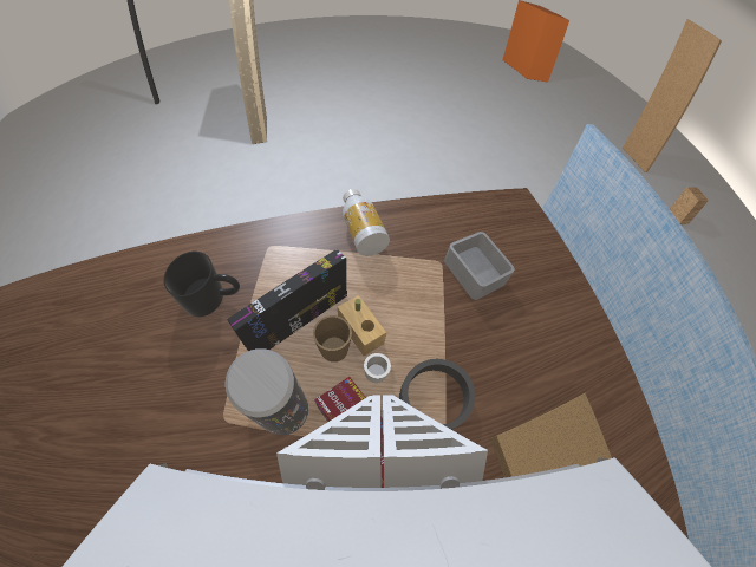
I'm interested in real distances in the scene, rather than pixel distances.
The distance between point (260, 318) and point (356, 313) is 12 centimetres.
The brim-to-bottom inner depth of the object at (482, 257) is 3 centimetres.
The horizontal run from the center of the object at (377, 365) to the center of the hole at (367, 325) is 5 centimetres.
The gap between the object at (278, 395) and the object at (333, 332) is 5 centimetres.
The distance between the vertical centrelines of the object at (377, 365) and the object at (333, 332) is 6 centimetres.
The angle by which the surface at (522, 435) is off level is 0 degrees.
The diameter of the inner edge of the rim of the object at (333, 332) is 4 centimetres.
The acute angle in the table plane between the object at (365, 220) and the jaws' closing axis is 71 degrees.
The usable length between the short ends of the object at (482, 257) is 8 centimetres.
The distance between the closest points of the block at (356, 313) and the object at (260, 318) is 2 centimetres.
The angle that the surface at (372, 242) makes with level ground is 90 degrees.
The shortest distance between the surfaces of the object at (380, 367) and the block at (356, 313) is 1 centimetre.
